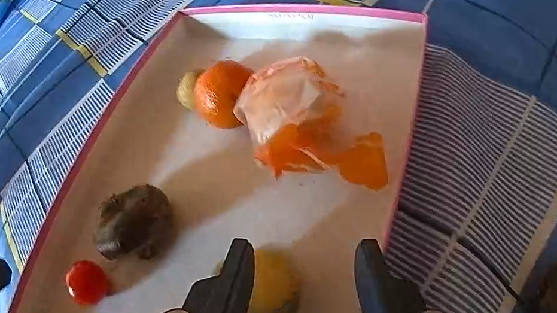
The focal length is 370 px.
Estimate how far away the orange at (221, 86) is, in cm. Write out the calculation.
True size: about 3.8 cm
Opposite edges: (214, 126), (227, 60)
Size in the image = sqrt((227 - 214)^2 + (126 - 60)^2) = 67 px
Depth = focal length * true size / size in the image = 370 * 3.8 / 67 = 21.0 cm
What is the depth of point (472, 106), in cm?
19.3
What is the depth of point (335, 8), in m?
0.22
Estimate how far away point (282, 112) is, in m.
0.16
